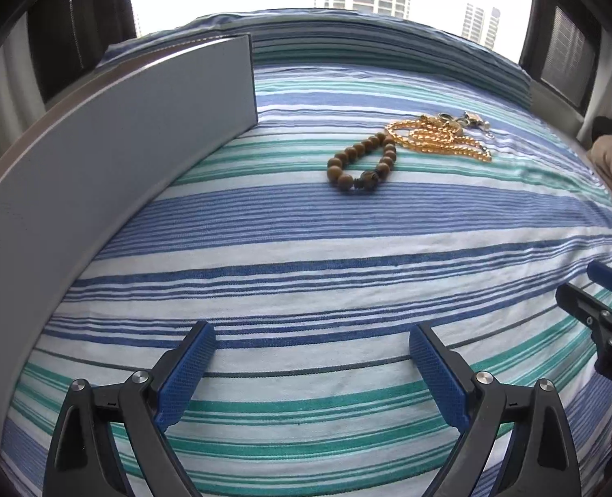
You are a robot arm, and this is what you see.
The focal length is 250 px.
Which of point (x=412, y=201) or point (x=344, y=318) is the shorter distance from the camera? Answer: point (x=344, y=318)
Say the depth of point (x=156, y=91). Answer in inches. Just the number. Answer: 4.8
Give the 3D distance separating point (x=393, y=97) and point (x=156, y=91). Answer in inches. Just the number. Answer: 12.1
From where this photo was taken, how far away is point (x=329, y=63)? Answer in inches. Just the number. Answer: 15.2
Give me the depth of point (x=176, y=301). Answer in inches. Just the number. Answer: 4.7
Estimate how far from the lens point (x=313, y=177) is. Answer in inches. Just the number. Answer: 7.0
